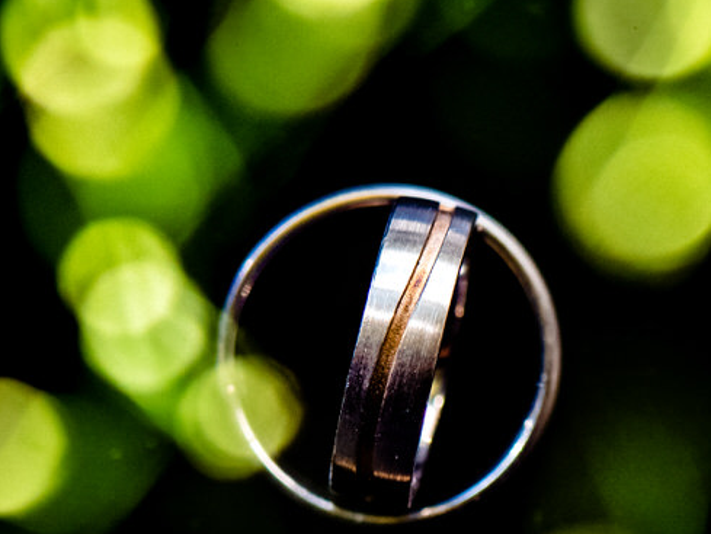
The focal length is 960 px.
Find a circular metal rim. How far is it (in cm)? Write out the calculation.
Pixel: (493, 240)
Edges: (218, 325), (561, 365)
Span in pixels = sqrt((561 - 218)^2 + (365 - 325)^2) = 345 px
Actual span: about 2.2 cm
Distance from the camera = focal length * actual span / span in pixels = 960 * 2.2 / 345 = 6.1 cm
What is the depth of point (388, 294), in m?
0.05
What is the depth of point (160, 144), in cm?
6.4
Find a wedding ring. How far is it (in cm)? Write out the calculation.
Pixel: (400, 351)
Edges: (358, 518), (438, 191)
Span in pixels = sqrt((438 - 358)^2 + (518 - 191)^2) = 337 px
Actual span: about 1.9 cm
Distance from the camera = focal length * actual span / span in pixels = 960 * 1.9 / 337 = 5.4 cm
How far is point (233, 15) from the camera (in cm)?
6.4
